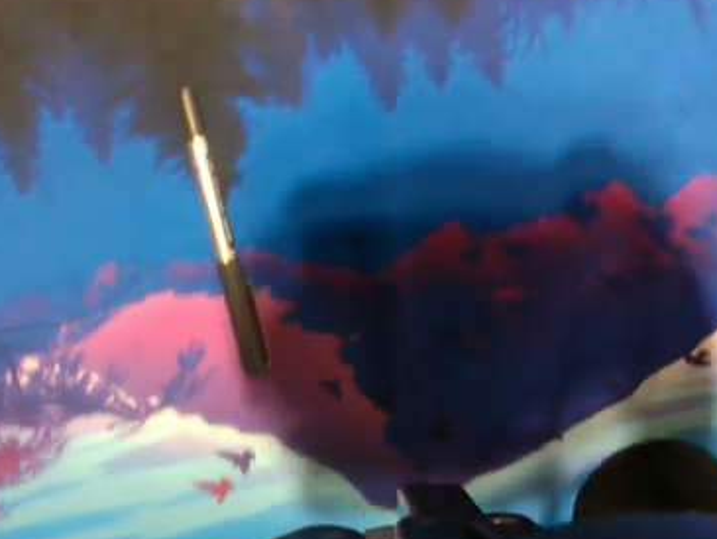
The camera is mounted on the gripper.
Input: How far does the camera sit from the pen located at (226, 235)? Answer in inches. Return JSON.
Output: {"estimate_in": 16.1}
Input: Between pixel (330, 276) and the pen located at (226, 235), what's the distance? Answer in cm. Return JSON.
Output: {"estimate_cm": 5.3}
